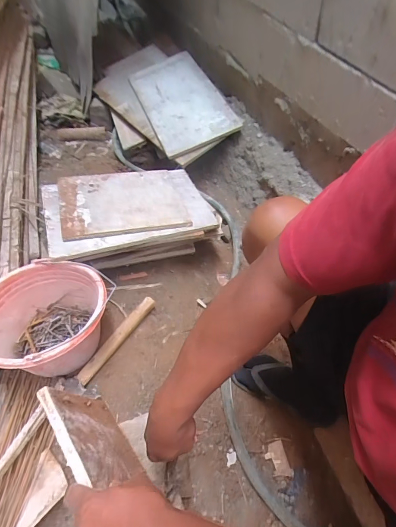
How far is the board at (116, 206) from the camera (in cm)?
85.9
